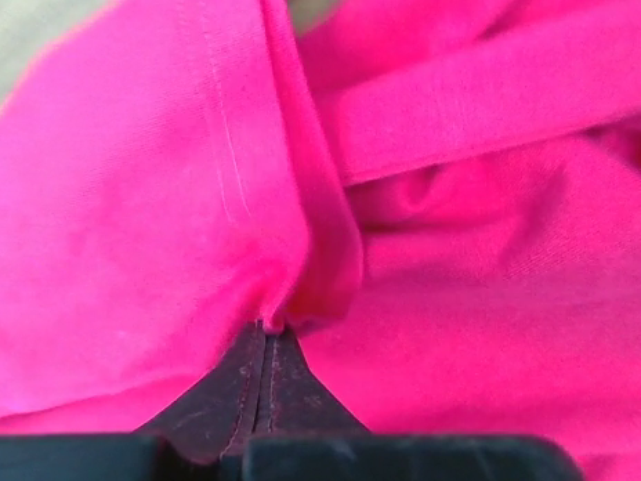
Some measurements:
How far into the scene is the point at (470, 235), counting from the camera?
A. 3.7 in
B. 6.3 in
B.
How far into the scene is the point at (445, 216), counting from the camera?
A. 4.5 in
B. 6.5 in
B.
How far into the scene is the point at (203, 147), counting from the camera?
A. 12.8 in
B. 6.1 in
B.
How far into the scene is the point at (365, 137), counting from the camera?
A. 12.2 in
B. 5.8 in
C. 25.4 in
B.
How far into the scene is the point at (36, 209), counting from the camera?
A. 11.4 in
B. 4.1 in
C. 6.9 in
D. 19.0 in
C.
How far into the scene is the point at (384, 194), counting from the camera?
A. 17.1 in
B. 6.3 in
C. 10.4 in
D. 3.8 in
B.
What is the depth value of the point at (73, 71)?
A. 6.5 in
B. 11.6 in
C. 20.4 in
A.
